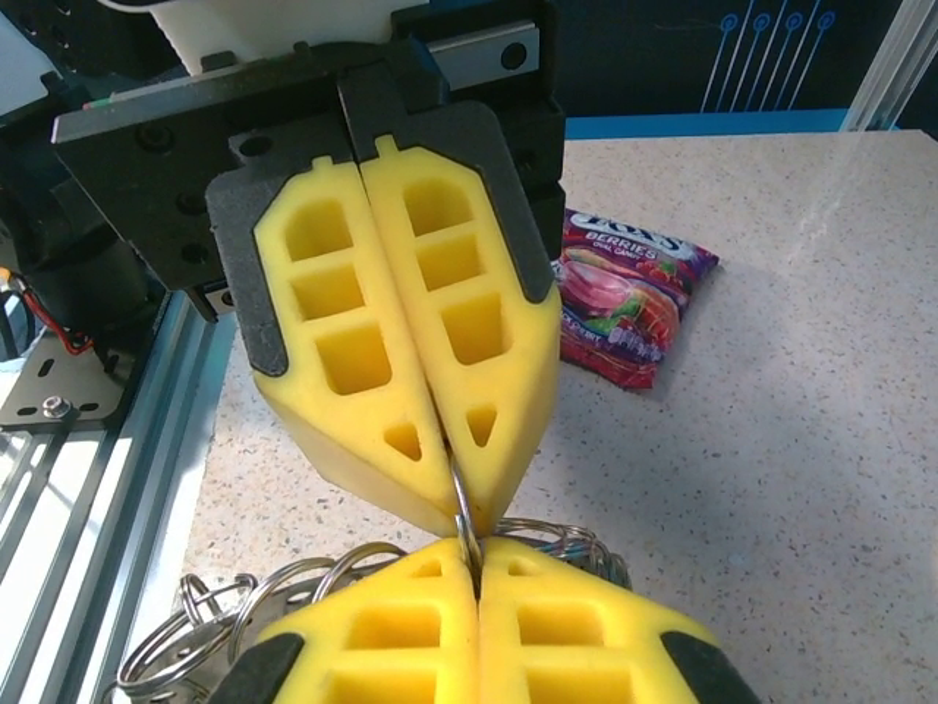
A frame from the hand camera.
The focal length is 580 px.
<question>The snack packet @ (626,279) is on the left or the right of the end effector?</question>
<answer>right</answer>
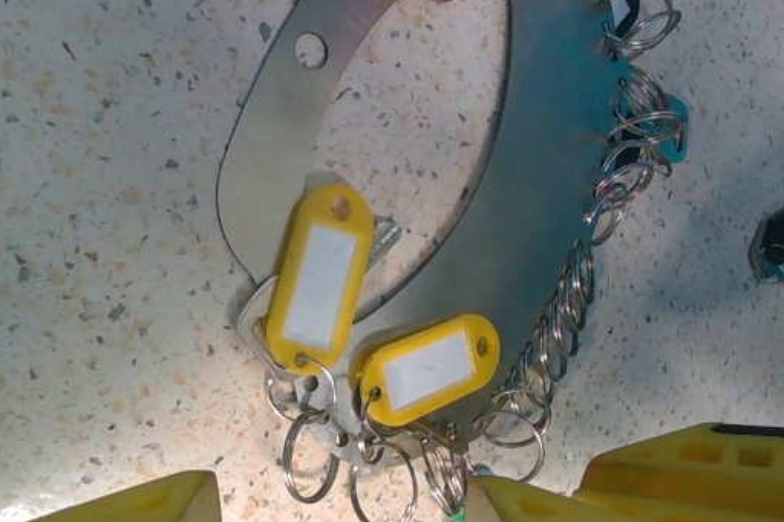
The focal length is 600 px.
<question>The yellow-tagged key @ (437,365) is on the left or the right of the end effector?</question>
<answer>right</answer>
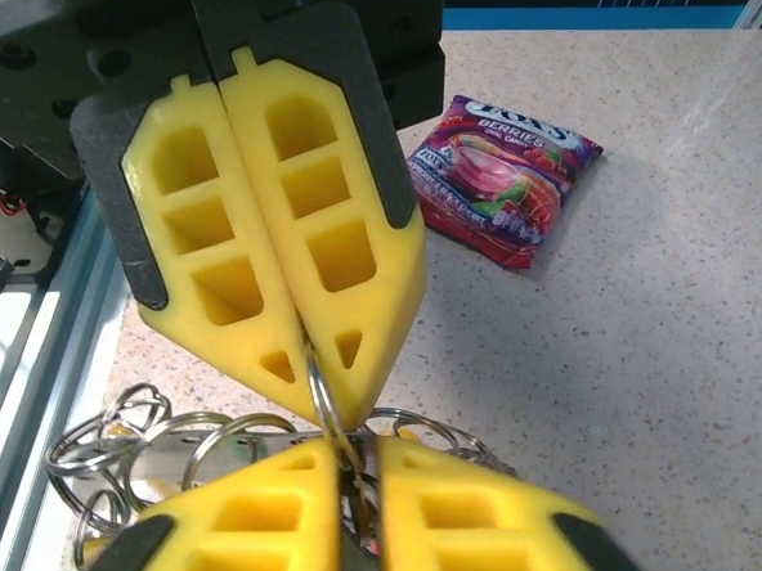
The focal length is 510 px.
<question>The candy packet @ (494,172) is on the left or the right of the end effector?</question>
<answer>right</answer>
